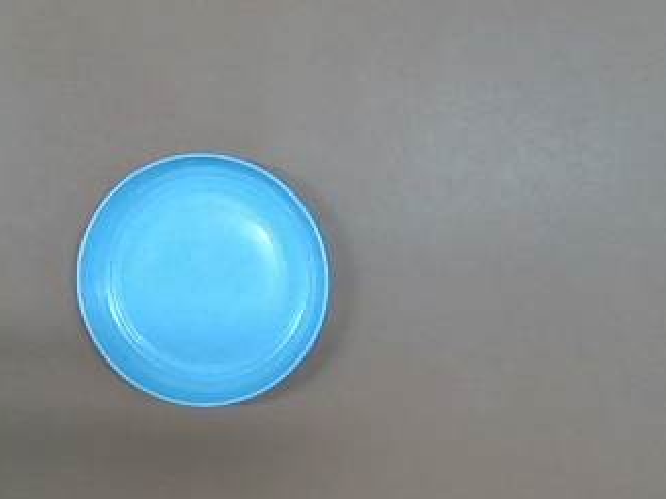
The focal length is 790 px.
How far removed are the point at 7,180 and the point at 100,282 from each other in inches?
4.61

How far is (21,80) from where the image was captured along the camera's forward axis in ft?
2.08

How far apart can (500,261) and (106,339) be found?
318 millimetres

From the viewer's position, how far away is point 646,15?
620mm

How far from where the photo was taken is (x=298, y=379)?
0.64 metres

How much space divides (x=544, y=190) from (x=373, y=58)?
0.558 ft

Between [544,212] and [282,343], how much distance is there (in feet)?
0.76

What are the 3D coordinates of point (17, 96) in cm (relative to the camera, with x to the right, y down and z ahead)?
(-25.6, -12.4, 63.5)

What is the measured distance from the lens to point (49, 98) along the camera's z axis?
634mm

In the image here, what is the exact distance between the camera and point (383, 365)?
0.63m

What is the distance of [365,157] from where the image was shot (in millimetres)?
630

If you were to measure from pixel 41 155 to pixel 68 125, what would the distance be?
3.3cm

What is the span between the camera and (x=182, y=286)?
0.63 metres

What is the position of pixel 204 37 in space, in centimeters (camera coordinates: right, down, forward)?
(-10.2, -16.8, 63.0)

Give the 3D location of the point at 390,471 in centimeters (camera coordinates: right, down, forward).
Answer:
(4.6, 18.1, 63.5)

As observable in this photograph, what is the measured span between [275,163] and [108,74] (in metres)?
0.15

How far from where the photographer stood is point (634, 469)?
2.067 feet

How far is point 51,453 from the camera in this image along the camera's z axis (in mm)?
642
